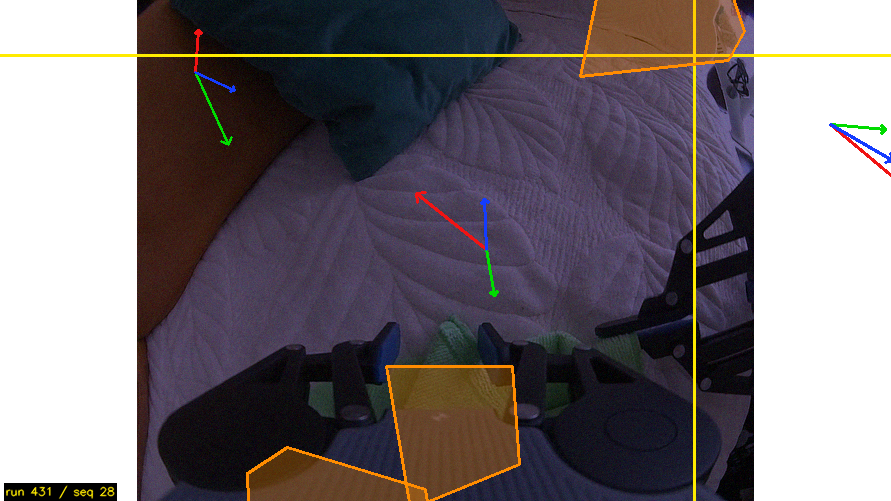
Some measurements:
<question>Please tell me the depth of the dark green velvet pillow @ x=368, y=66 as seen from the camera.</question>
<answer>193 mm.</answer>
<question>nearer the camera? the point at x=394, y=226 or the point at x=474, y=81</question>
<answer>The point at x=394, y=226.</answer>
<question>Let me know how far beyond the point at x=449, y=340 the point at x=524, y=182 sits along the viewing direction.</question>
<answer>70 mm.</answer>
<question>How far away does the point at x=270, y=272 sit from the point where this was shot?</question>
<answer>214 mm.</answer>
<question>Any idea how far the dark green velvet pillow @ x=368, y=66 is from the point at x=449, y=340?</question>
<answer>217 mm.</answer>
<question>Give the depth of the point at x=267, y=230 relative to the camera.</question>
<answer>234 mm.</answer>
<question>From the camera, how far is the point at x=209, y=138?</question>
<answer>209 mm.</answer>
